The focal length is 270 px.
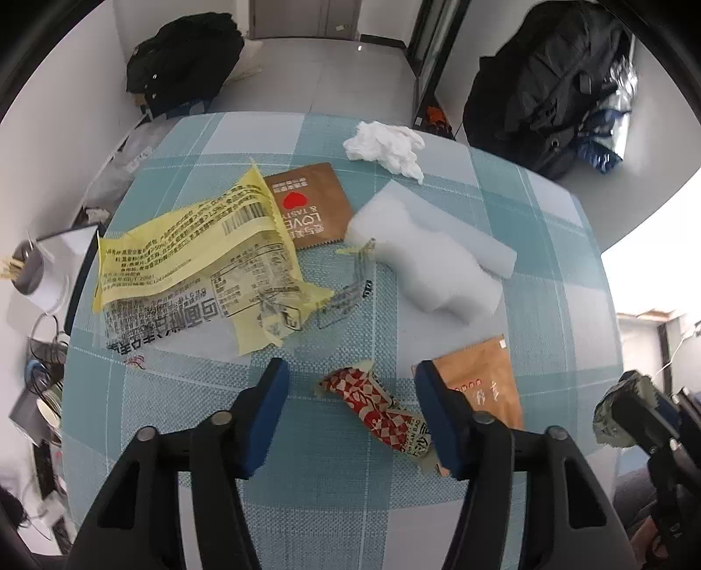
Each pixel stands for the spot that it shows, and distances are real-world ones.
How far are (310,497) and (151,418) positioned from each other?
8.9cm

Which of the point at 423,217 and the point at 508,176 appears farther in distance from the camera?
the point at 508,176

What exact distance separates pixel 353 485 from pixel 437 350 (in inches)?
3.21

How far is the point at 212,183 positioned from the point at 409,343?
16.0 cm

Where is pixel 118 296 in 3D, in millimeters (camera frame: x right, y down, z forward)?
(-125, -1, 106)

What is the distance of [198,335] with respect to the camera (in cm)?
12.1

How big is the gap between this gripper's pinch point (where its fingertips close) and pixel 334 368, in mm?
8

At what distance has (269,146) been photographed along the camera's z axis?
0.171 meters

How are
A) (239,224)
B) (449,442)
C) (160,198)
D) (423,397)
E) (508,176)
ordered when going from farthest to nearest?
(508,176) > (160,198) > (239,224) > (423,397) > (449,442)

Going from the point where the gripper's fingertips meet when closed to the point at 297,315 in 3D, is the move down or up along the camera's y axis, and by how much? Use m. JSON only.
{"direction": "up", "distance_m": 0.027}

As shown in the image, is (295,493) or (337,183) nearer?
(295,493)

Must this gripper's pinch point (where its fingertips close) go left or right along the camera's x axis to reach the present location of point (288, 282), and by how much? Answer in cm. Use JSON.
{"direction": "left", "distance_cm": 2.8}

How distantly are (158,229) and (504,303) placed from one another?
0.219m

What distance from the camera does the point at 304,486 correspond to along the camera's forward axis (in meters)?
0.104

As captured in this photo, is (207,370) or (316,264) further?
(316,264)

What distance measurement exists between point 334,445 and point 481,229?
6.47 inches

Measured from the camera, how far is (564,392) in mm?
136

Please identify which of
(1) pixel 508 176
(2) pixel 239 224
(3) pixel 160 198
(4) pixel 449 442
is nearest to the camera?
(4) pixel 449 442

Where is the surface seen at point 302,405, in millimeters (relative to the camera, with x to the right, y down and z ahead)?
(-22, 50, 119)

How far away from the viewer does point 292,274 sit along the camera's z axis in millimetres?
124

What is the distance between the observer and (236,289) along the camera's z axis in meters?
0.115

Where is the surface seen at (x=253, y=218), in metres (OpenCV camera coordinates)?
(-0.048, -0.040, 0.124)

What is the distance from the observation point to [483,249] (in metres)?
0.150

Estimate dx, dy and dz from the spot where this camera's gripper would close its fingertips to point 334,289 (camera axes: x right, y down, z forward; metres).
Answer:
(-0.007, -0.040, 0.010)

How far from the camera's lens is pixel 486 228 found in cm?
17.1

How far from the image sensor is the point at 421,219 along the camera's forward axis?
0.148 metres

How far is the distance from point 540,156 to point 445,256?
37.2 cm
